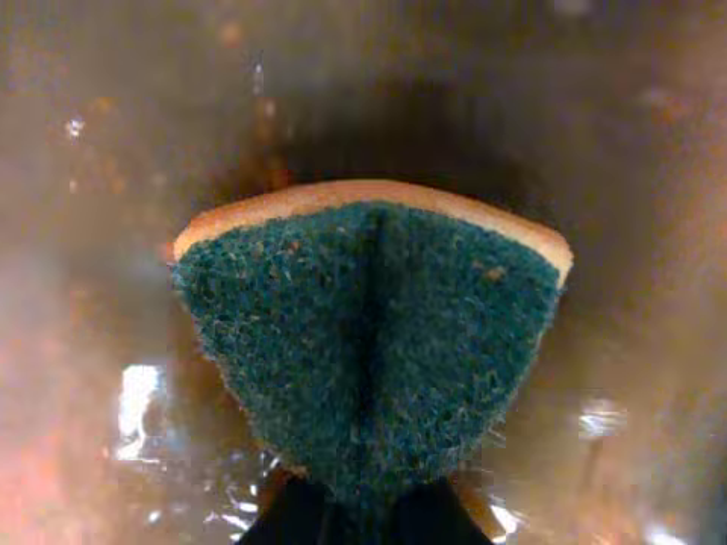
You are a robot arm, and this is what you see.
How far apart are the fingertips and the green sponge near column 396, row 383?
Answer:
1.4 inches.
